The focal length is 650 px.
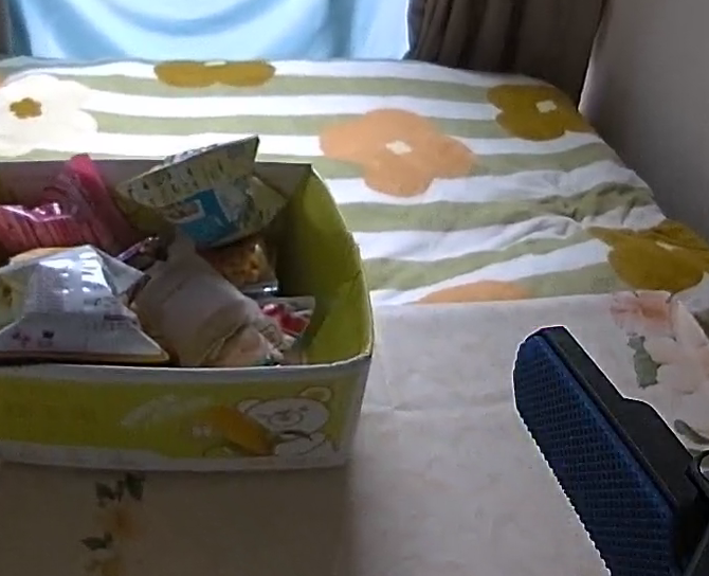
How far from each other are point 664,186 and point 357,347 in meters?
1.176

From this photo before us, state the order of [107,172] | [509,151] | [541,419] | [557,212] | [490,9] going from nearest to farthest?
[541,419] < [107,172] < [557,212] < [509,151] < [490,9]

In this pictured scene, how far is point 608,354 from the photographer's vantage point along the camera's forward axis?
631 mm

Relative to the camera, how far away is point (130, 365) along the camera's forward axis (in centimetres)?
40.1

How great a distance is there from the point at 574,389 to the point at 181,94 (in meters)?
1.332

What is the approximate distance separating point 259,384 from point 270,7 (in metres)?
1.490

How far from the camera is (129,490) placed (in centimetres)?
46.3

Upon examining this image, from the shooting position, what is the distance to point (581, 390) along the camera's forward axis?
107 mm

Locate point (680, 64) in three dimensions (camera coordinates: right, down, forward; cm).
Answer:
(73.6, -44.1, 124.6)

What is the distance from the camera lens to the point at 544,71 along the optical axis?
1.660m

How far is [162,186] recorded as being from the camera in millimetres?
508

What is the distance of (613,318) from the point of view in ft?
2.208

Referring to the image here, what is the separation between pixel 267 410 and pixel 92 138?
929 mm

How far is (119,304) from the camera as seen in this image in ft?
1.302

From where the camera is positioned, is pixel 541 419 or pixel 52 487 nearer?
pixel 541 419

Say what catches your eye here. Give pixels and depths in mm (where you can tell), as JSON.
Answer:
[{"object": "cloth-covered table", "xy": [349, 564], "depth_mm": 445}, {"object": "snacks", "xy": [122, 277]}, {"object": "box", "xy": [159, 410], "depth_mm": 408}, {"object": "bed", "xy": [393, 153], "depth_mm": 1237}]

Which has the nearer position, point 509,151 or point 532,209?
point 532,209

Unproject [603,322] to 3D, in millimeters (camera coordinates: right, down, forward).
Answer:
(268, 46, 668)
